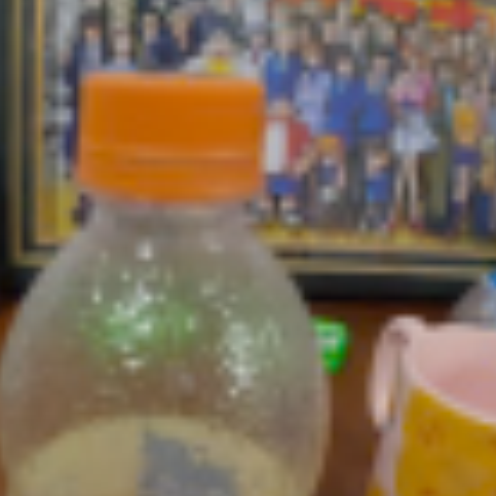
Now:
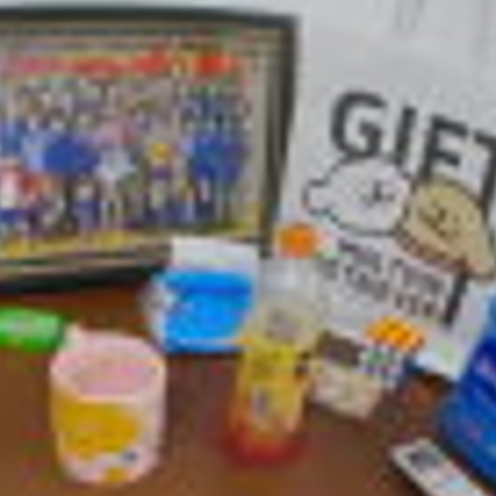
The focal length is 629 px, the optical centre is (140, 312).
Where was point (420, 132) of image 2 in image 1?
out of view
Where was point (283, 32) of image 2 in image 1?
out of view
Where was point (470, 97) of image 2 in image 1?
out of view
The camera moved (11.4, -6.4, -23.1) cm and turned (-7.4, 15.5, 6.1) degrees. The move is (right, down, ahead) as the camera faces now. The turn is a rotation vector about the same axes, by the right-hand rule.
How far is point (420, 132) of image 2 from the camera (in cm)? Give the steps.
In image 1: out of view, so can't triangulate
Depth by eye: about 58.8 cm
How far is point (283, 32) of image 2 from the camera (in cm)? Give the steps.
In image 1: out of view, so can't triangulate
Depth by eye: about 74.0 cm
